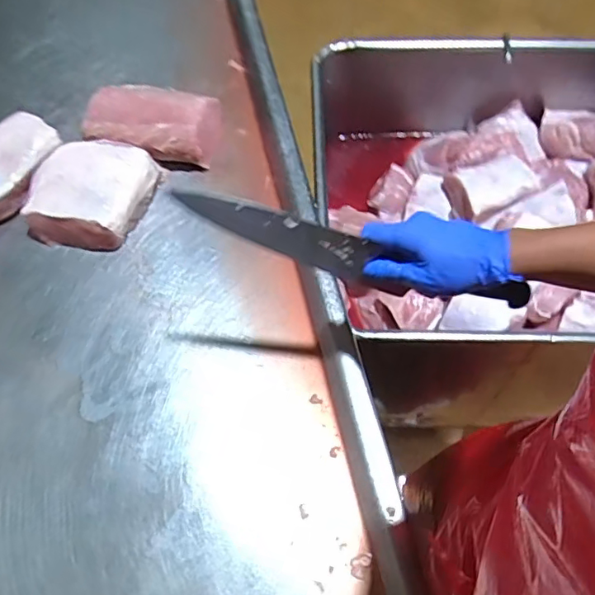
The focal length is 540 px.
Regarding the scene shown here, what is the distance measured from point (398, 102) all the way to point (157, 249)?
73.8 cm

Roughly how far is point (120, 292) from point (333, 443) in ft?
1.154

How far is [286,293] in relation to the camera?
723 millimetres

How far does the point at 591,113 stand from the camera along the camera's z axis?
123.9 cm

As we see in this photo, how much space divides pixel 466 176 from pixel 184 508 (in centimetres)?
76.9

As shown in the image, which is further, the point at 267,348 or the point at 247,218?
the point at 267,348

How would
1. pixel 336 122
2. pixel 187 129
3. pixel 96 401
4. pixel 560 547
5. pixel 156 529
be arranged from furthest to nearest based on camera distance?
1. pixel 336 122
2. pixel 187 129
3. pixel 96 401
4. pixel 156 529
5. pixel 560 547

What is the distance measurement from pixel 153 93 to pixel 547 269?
0.618 meters

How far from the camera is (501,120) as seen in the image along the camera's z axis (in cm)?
122.6

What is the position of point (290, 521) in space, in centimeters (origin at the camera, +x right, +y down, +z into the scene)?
(-0.8, 25.8, 59.1)

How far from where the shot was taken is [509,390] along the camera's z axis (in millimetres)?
981

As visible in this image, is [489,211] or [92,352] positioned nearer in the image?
[92,352]

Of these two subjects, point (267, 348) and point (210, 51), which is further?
point (210, 51)

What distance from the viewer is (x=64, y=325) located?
0.721 meters

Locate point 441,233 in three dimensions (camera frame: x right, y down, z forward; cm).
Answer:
(13.5, -5.7, 50.1)

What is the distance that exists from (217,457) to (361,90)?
0.894 metres

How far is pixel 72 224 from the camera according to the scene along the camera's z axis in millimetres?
737

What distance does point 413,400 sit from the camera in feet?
3.710

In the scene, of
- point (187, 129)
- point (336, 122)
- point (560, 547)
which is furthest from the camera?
point (336, 122)

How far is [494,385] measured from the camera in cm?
98.6

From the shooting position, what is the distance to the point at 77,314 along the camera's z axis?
0.729m

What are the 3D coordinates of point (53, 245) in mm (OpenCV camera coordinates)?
(-332, -66, 769)

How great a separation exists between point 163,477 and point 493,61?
102.9cm
